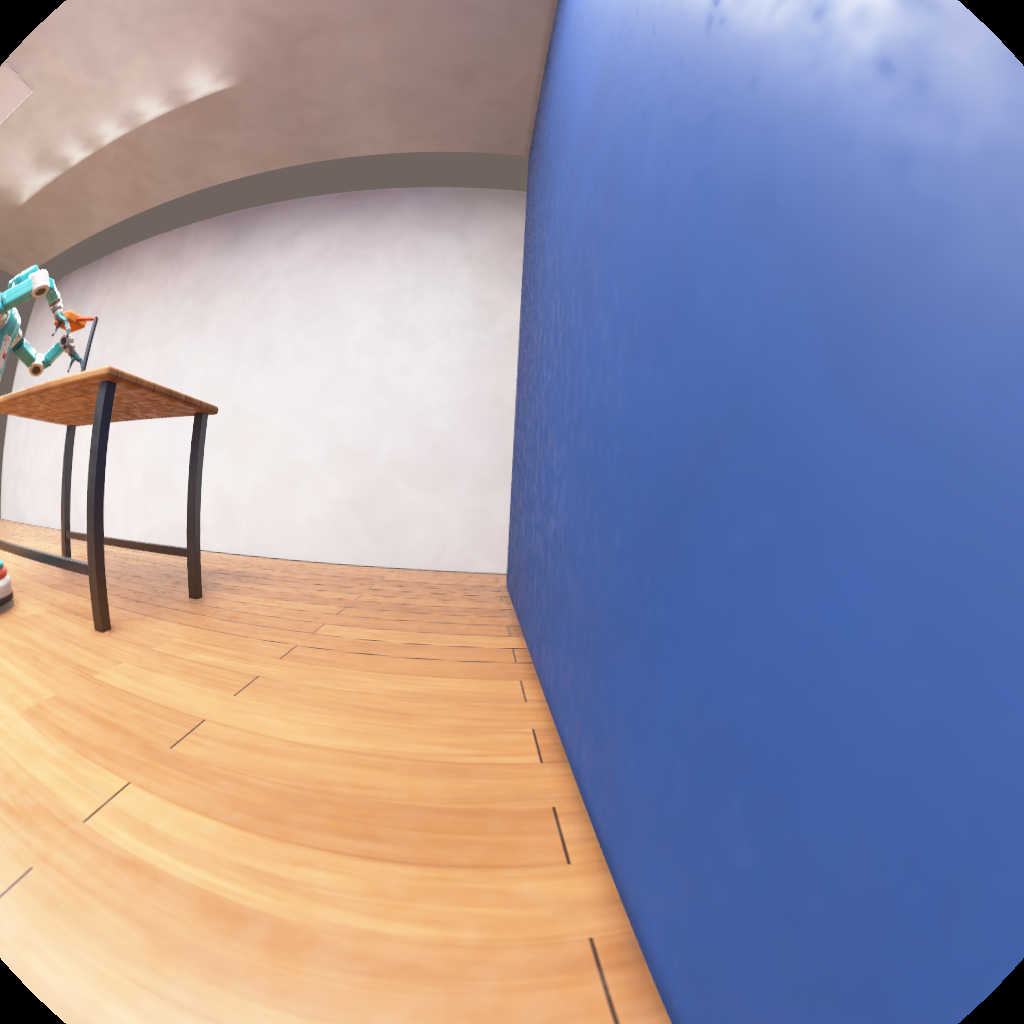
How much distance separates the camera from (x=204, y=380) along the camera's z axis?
102.20 inches

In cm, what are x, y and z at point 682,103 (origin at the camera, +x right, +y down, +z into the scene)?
(18.4, -44.2, 25.5)

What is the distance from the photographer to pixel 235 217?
2.556 metres

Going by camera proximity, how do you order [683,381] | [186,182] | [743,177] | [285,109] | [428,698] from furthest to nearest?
[186,182] → [285,109] → [428,698] → [683,381] → [743,177]

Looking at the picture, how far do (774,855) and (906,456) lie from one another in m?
0.237

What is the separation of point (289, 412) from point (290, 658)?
2268mm

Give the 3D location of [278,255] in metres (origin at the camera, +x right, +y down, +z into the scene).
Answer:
(-1.996, -2.193, 2.620)

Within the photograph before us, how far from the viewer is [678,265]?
0.337 meters

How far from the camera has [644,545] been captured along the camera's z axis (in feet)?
1.421

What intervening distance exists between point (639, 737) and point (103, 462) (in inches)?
61.13

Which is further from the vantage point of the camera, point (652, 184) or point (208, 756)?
point (208, 756)

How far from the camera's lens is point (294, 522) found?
2695 millimetres

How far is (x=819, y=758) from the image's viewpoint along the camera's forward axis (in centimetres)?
14.7

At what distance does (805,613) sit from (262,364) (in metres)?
3.459

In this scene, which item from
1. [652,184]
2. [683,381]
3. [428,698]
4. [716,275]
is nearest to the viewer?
[716,275]

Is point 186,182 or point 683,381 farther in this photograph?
point 186,182

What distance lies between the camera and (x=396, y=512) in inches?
108.58

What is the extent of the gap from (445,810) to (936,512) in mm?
670

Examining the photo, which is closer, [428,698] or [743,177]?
[743,177]

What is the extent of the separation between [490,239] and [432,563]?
8.403 ft

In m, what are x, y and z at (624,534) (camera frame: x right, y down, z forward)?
(0.141, 0.028, 0.499)

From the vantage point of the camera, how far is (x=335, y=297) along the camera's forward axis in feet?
8.795

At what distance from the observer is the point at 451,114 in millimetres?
1880
